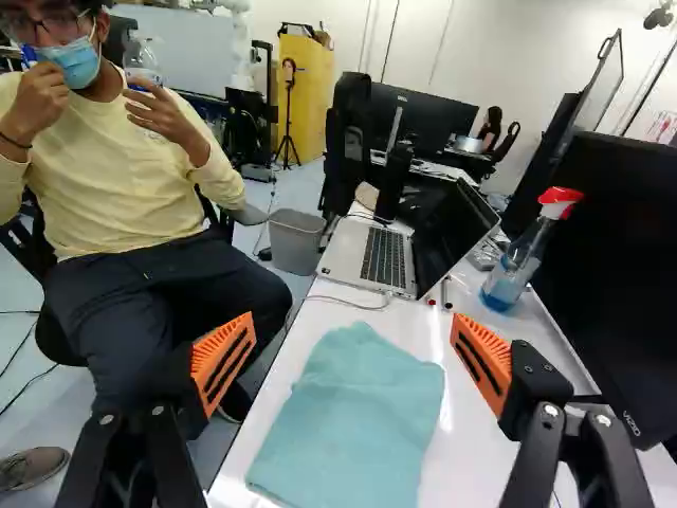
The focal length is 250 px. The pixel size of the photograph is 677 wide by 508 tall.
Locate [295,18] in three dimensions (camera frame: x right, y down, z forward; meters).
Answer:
(-0.780, -3.627, 3.680)

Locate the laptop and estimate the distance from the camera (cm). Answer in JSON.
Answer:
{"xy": [383, 257], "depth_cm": 63.8}

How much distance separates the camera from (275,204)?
2649mm

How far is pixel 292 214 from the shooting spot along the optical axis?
175.5cm

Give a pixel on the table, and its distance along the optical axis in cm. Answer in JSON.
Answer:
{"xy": [472, 446], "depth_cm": 31.6}

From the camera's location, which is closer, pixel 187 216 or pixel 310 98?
pixel 187 216

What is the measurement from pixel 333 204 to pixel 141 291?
45.19 inches

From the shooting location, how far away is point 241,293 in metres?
0.704

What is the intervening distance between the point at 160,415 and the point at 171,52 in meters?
3.640

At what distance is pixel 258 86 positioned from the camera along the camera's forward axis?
9.322ft

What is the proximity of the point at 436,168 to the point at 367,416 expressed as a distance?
2127 mm

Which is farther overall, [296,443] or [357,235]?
[357,235]

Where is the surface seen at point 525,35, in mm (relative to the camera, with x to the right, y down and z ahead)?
(2351, -3034, 3257)

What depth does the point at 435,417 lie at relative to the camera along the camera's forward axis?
0.314 meters

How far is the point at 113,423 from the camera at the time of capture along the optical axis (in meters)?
0.099

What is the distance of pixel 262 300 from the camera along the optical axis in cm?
70.6

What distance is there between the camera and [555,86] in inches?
135.28

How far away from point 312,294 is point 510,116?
469.4 centimetres

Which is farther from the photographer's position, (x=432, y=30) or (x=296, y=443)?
(x=432, y=30)

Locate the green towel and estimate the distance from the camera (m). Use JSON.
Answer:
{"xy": [349, 422], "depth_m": 0.285}
